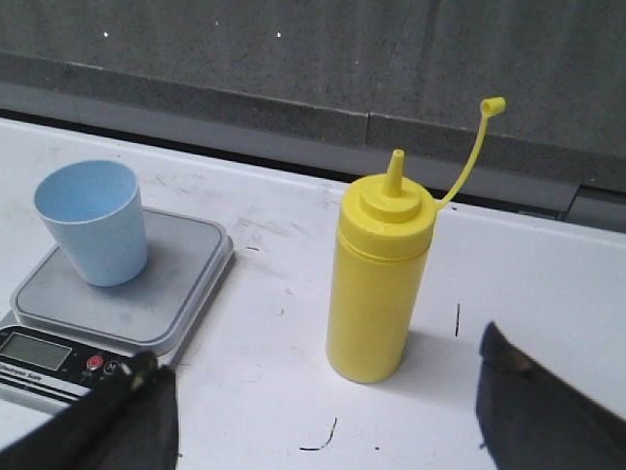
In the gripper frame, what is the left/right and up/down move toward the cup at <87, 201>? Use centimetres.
Left 18.9 centimetres, down 4.8 centimetres.
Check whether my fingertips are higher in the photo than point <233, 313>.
No.
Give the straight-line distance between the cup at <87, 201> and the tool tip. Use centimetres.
Roughly 36.8 centimetres.
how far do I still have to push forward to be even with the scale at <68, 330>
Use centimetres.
Roughly 26.4 centimetres.
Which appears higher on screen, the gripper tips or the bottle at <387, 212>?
The bottle at <387, 212>.
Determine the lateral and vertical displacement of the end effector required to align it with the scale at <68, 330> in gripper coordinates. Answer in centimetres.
Left 19.9 centimetres, down 14.0 centimetres.
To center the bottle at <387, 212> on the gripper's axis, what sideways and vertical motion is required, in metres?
Right 0.040 metres, down 0.021 metres.
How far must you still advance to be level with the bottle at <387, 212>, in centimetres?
Roughly 19.7 centimetres.
